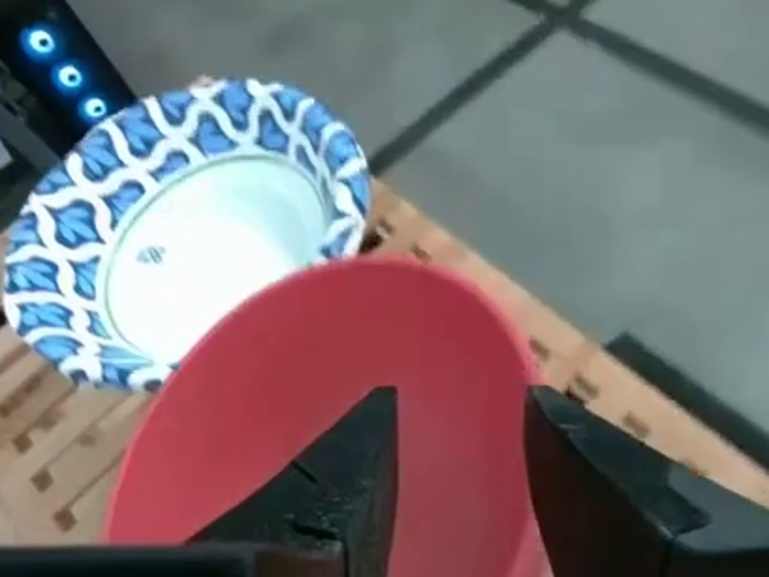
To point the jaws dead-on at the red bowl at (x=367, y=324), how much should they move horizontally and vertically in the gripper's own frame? left 29mm and down 24mm
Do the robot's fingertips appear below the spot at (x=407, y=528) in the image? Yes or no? no
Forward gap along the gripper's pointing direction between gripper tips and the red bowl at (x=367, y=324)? 108mm
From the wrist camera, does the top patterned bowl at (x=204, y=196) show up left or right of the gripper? left
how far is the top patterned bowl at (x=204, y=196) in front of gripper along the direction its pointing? 246mm
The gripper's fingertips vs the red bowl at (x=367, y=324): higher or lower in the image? lower
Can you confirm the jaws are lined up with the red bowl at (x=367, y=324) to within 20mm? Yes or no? no
